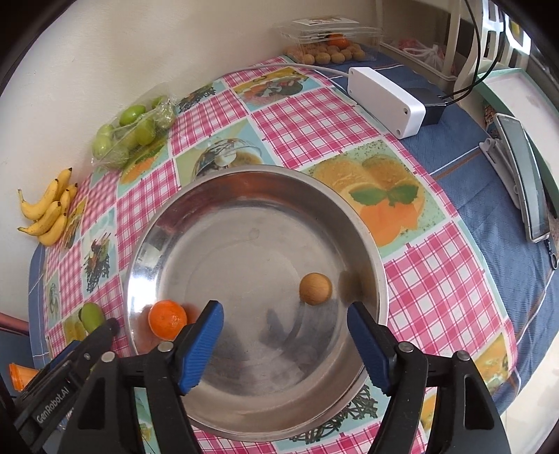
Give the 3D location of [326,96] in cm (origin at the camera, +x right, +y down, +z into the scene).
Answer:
(6.0, -20.9, 24.2)

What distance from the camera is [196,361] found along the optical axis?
0.245ft

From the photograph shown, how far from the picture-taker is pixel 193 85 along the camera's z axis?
0.318 m

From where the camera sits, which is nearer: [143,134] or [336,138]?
[336,138]

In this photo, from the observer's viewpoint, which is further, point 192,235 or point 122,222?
point 122,222

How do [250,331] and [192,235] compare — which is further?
[192,235]

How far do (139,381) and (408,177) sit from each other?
0.836ft

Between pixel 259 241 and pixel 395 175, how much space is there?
151 mm

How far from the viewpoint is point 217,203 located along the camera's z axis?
203 mm

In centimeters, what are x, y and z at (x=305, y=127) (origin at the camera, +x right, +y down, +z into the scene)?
(2.6, -14.1, 22.8)

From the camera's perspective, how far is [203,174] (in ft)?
0.768

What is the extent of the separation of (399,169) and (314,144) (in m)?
0.097

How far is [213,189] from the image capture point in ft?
0.634

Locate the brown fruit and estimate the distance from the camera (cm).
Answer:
[315, 288], 15.7 cm

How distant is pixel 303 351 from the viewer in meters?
0.156

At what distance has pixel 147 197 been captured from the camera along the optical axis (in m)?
0.247

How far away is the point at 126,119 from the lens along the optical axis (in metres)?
0.251

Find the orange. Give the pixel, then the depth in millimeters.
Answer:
[167,319], 158 millimeters

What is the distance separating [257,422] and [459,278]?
0.685 feet
